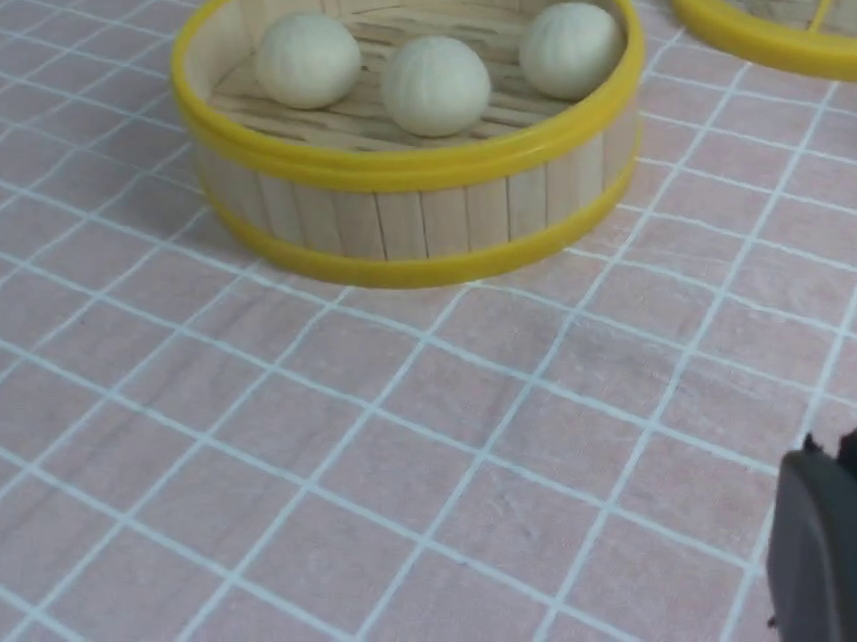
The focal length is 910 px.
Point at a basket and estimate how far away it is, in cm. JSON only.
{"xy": [368, 205], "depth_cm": 38.4}
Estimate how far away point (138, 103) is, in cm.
53.9
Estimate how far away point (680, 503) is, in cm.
32.1
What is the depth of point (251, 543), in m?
0.32
